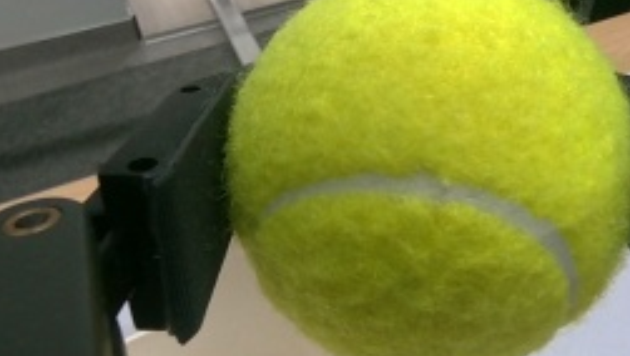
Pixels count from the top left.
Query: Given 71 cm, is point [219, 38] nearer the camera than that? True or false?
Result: False.
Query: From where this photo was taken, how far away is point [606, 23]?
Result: 56 cm.
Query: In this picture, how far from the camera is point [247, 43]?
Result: 165 cm.
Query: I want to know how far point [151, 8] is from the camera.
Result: 189 cm.
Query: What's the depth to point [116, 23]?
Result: 171 cm.
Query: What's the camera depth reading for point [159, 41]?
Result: 177 cm.
